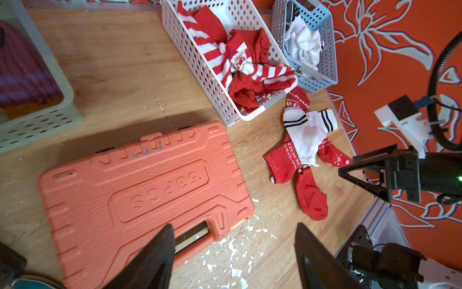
Which way should I slide the picture under the crop box to centre the pale green basket located at (53, 114), left or right?
(A) right
(B) left
A
Would the centre of the photo get closer to the pale green basket located at (53, 114) if the pale green basket located at (53, 114) were nudged slightly rightward?
(A) no
(B) yes
B
